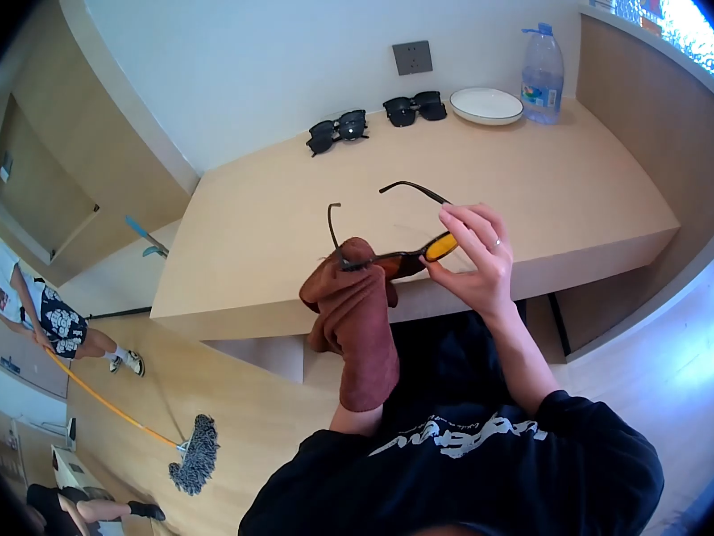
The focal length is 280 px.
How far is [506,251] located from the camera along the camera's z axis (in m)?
0.259

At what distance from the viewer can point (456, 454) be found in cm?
23.4

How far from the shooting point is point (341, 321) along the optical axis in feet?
0.955

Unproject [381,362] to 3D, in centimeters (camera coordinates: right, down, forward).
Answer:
(2.9, 11.3, 31.5)

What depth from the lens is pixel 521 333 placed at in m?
0.301

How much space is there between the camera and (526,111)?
17.53 inches

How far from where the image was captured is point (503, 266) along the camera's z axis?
0.253 meters

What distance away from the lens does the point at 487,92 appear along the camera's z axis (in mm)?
484

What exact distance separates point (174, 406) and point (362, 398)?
1.376 meters

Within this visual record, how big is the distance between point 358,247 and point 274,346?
777mm

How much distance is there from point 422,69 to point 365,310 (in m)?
0.574

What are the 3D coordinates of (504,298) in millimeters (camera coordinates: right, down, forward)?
(169, 35, 281)

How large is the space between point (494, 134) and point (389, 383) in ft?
1.727

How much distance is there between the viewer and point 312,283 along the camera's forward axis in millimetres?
302

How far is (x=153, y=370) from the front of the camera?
1043mm

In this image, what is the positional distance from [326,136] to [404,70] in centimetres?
24.7

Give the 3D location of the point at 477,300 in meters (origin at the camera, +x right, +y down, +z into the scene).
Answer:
(0.135, 0.037, 0.287)
